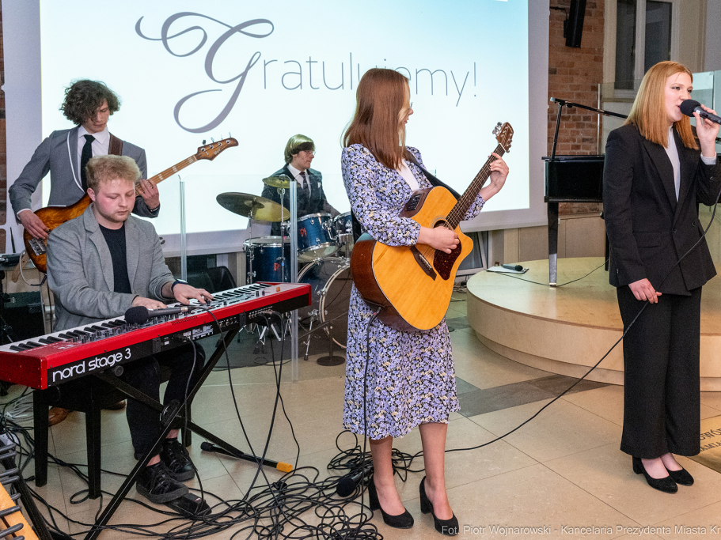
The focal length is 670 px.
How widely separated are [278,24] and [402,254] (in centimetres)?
343

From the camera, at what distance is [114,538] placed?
88.0 inches

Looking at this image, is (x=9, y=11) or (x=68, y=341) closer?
(x=68, y=341)

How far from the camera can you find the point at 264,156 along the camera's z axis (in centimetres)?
501

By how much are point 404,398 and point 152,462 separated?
1.10 meters

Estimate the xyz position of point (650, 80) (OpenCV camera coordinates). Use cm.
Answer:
(106, -69, 244)

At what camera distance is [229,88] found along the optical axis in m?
4.86

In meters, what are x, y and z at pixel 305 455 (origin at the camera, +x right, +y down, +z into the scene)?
(-0.23, 0.80, 2.87)

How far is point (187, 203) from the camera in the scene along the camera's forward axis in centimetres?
354

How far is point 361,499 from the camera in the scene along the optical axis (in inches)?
94.3

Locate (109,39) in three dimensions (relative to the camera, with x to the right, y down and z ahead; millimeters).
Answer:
(-1640, -1511, 4376)

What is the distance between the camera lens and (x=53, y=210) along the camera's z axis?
11.6ft

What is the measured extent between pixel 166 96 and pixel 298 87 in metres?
1.02

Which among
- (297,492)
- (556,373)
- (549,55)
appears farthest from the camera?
(549,55)

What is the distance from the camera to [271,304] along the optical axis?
258 centimetres

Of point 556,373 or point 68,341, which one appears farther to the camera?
point 556,373

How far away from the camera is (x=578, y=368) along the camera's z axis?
381 cm

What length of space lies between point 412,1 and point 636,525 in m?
4.58

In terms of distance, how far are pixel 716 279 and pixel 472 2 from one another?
3.11 metres

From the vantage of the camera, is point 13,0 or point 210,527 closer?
point 210,527

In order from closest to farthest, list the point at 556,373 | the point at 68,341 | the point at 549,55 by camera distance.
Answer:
1. the point at 68,341
2. the point at 556,373
3. the point at 549,55

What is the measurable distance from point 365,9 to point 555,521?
428 cm

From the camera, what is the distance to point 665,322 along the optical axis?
8.06ft
